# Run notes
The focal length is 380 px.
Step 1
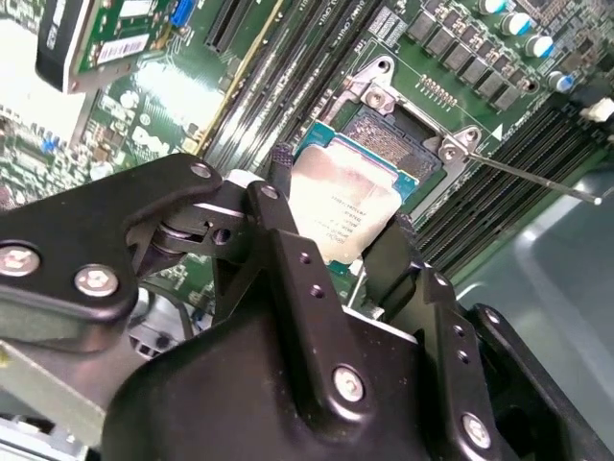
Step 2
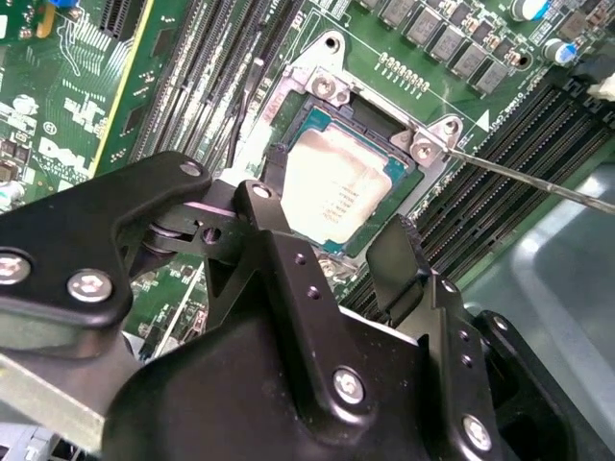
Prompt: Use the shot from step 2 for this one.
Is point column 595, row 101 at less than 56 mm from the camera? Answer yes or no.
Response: No.

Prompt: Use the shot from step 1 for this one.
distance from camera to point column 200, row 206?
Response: Approximately 98 mm.

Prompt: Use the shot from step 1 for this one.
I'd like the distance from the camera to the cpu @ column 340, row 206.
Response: Close to 143 mm.

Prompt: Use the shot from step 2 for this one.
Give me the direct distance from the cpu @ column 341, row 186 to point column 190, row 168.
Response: Somewhere around 69 mm.

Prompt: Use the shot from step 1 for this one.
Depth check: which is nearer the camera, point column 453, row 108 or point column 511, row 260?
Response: It's point column 453, row 108.

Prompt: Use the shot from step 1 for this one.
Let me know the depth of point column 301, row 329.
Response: Roughly 67 mm.

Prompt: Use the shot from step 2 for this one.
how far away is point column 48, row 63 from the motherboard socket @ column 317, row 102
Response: About 103 mm, straight-line.

